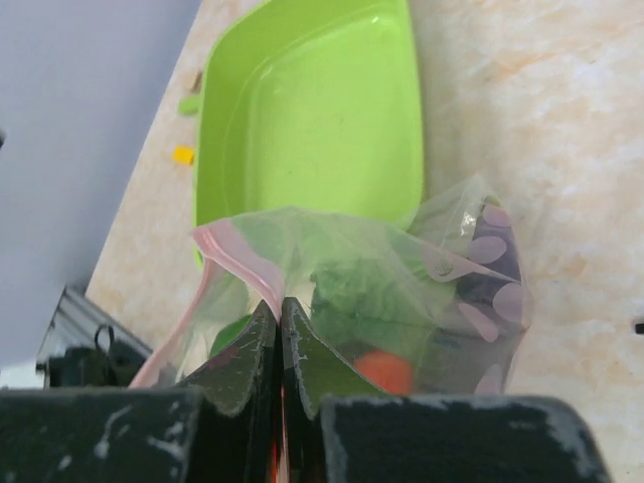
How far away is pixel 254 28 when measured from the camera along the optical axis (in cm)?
56.1

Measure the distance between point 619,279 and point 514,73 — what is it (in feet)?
0.70

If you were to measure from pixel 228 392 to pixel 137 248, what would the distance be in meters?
0.68

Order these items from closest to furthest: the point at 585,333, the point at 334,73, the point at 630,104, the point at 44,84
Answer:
the point at 585,333, the point at 630,104, the point at 334,73, the point at 44,84

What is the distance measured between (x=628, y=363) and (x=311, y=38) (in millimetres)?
493

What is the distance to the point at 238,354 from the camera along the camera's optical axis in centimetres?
9.3

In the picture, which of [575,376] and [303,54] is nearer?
[575,376]

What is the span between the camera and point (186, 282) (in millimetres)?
606

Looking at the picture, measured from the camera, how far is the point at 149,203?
0.70m

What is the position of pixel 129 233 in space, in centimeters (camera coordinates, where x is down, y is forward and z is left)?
(-1.3, 70.7, 32.3)

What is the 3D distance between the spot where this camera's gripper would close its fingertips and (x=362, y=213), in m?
0.34

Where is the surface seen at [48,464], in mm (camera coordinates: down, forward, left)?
(15, 28, 19)

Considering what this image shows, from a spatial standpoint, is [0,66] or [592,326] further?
[0,66]

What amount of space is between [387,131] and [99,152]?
0.54 metres

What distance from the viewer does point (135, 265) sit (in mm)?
678

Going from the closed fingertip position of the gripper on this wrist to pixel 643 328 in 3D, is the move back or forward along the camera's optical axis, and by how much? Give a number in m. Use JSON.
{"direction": "forward", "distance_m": 0.181}

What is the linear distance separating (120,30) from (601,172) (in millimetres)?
741

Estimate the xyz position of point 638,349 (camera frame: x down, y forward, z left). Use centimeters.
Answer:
(8.0, 33.4, -23.3)

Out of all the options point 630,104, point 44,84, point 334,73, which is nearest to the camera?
point 630,104

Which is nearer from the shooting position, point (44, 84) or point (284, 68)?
point (284, 68)

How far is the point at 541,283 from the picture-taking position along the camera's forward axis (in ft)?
1.24

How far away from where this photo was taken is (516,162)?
16.27 inches

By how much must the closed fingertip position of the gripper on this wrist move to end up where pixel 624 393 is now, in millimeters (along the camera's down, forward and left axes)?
(91, 184, -236)

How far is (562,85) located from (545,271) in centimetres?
17.3

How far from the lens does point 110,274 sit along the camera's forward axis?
0.71 meters

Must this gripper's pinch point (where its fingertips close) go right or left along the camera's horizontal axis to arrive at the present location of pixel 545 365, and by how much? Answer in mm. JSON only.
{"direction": "right", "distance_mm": 194}

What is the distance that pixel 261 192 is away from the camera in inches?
22.33
